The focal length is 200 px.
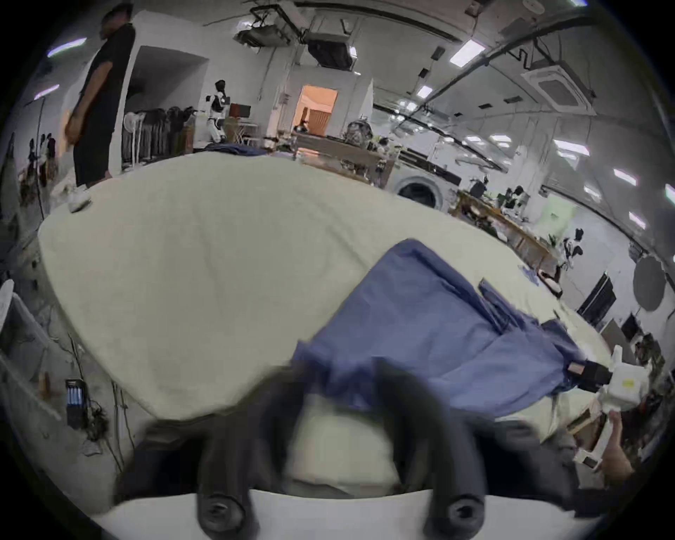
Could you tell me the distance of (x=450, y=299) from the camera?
13.53 inches

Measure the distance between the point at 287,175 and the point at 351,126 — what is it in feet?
4.231

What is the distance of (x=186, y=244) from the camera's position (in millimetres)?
256

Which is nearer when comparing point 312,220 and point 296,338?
point 296,338

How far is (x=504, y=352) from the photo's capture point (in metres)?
0.250

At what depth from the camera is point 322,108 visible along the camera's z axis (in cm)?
496.9

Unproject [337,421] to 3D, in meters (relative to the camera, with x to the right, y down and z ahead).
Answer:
(0.000, 0.139, 0.151)

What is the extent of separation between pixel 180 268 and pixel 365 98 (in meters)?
6.941

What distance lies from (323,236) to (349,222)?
124 millimetres

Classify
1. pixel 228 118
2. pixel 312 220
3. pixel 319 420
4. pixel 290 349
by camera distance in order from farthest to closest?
pixel 228 118
pixel 312 220
pixel 290 349
pixel 319 420

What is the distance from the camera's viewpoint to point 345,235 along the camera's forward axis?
41.7 centimetres

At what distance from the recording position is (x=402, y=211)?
76.3cm

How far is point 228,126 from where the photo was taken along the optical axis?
10.590 ft

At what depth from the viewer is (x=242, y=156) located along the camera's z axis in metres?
0.794

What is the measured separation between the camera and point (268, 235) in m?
0.335

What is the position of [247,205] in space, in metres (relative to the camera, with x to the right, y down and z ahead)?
(-0.199, -0.144, 0.399)

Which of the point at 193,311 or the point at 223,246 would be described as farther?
the point at 223,246

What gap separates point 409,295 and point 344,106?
6.702 meters

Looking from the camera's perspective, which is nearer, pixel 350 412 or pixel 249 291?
pixel 350 412

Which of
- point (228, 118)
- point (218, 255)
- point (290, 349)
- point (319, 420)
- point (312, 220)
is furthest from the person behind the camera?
point (228, 118)

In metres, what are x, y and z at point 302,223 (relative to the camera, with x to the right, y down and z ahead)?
(-0.072, -0.098, 0.403)

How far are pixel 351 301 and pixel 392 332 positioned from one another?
0.069 m

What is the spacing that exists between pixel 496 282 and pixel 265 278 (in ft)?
2.080
